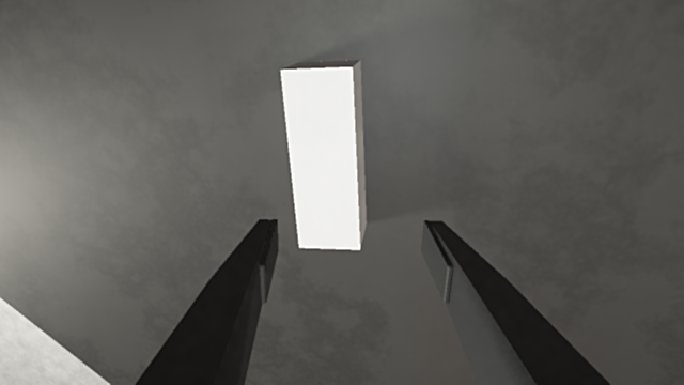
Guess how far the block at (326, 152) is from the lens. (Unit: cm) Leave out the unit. 27.3
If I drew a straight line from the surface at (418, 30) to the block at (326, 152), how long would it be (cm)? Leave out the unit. 9.9
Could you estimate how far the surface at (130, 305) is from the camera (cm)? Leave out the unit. 40.8
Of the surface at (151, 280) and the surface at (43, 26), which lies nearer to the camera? surface at (43, 26)
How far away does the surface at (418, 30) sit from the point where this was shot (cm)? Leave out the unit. 27.4
